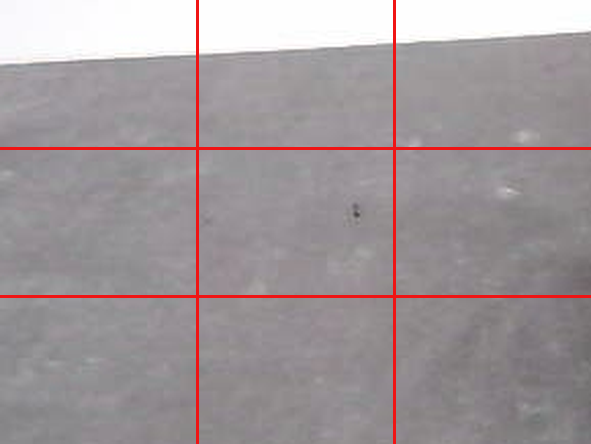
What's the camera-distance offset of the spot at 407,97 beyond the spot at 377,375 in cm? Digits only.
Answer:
27
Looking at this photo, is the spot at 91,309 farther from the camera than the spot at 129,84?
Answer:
no
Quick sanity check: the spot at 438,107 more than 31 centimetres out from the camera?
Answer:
yes
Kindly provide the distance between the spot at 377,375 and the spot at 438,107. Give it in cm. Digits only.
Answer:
29
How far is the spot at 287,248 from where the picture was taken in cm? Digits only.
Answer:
45
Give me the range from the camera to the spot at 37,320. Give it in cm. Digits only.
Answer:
41
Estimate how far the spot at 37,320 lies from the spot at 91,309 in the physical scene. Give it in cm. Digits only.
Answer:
2
